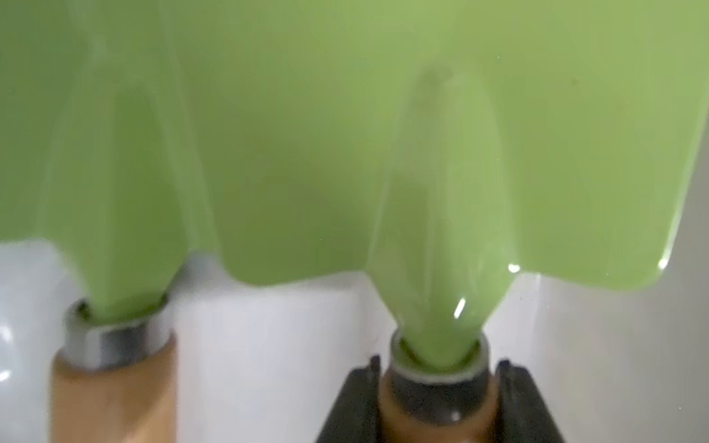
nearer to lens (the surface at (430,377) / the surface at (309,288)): surface at (430,377)
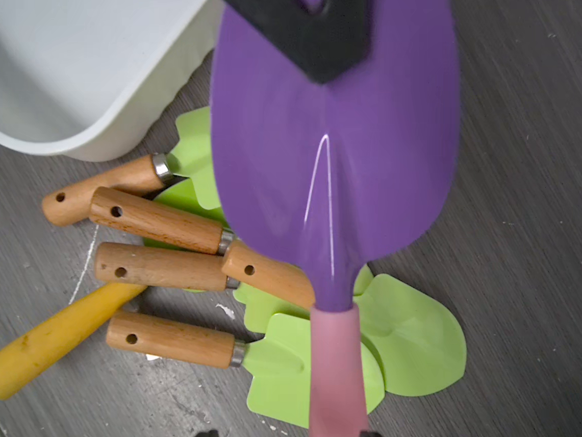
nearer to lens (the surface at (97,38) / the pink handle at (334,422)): pink handle at (334,422)
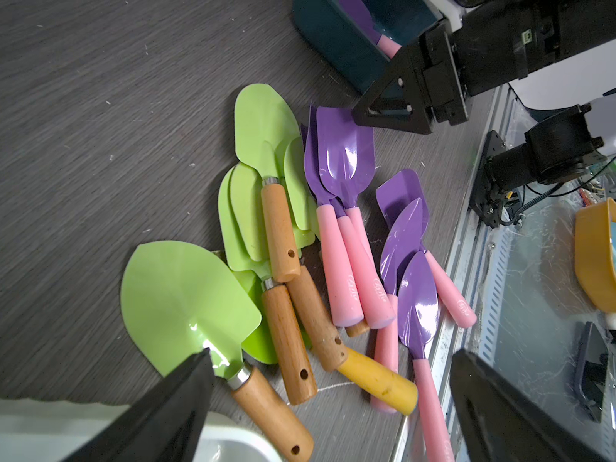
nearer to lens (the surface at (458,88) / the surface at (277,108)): surface at (458,88)
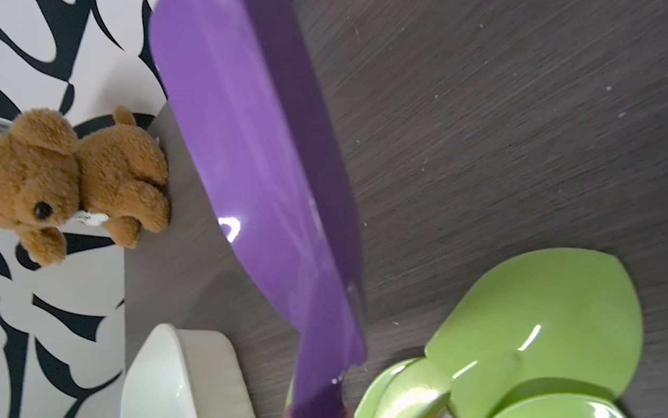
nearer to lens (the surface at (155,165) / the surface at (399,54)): surface at (399,54)
